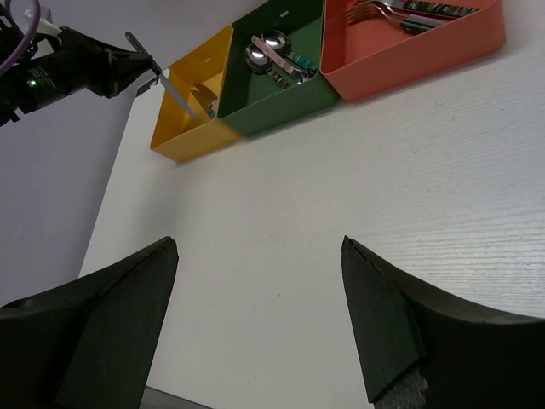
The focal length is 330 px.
Query: Which is at less depth: the surface at 98,108 or the surface at 144,335?
A: the surface at 98,108 B: the surface at 144,335
Result: B
Query: Camera-to-surface at 23,306 range?
A: 7.3 centimeters B: 15.5 centimeters
Result: A
Query: Tell me how far into the scene the surface at 183,48 sits, measured from the camera.
A: 79.7 centimeters B: 44.3 centimeters
Result: A
Query: Compute the norm of the vector from the surface at 425,302 to the surface at 501,250.
A: 45.2 centimeters B: 24.2 centimeters
Result: B
